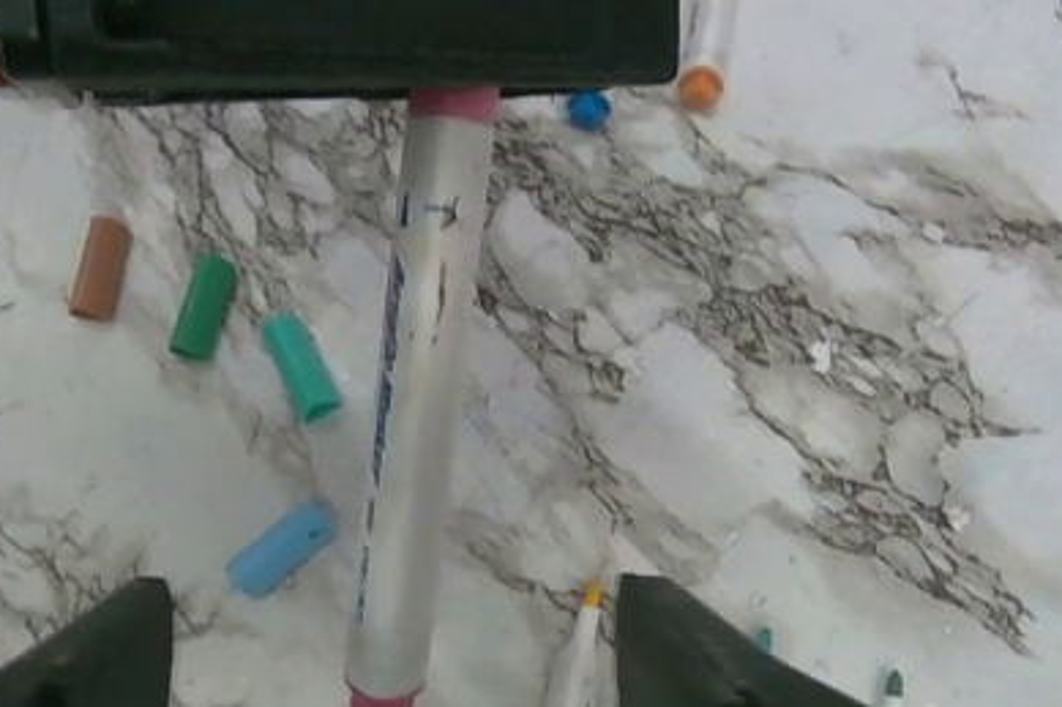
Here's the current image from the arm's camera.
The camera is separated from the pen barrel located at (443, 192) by 15 centimeters.
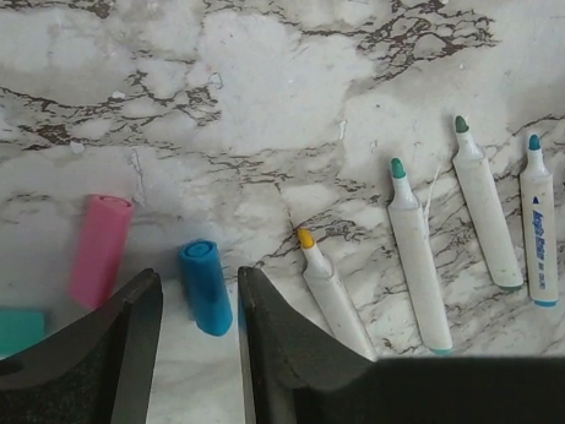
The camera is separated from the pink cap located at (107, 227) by 13 centimeters.
